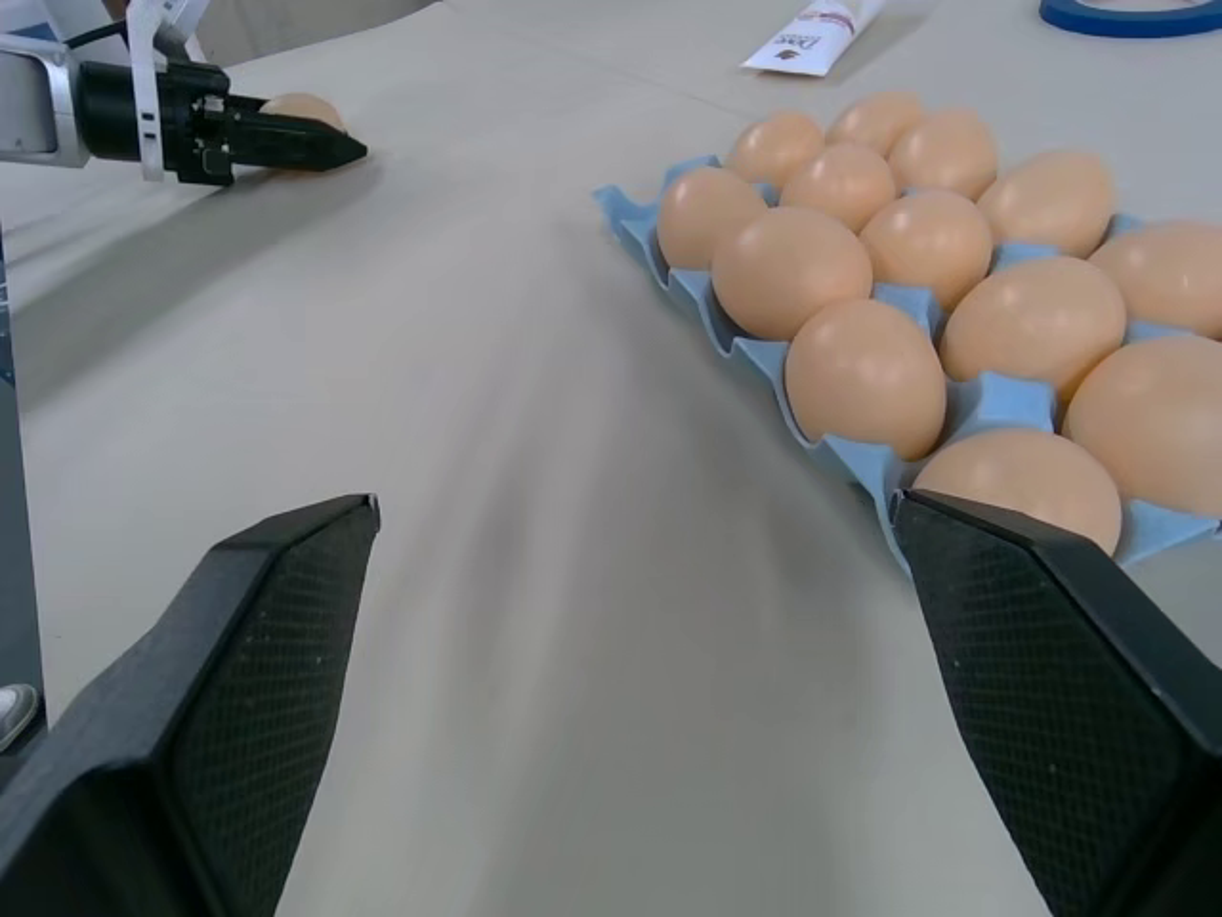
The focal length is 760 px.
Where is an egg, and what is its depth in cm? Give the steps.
Position in the image: (795, 262)
Edges: (721, 306), (852, 234)
Size in pixels = sqrt((852 - 721)^2 + (306 - 234)^2) = 149 px
Real size ≈ 4.4 cm
Distance = focal length * real size / size in pixels = 760 * 4.4 / 149 = 22.4 cm
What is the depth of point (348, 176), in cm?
44.6
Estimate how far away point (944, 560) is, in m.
0.088
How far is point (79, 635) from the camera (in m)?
0.215
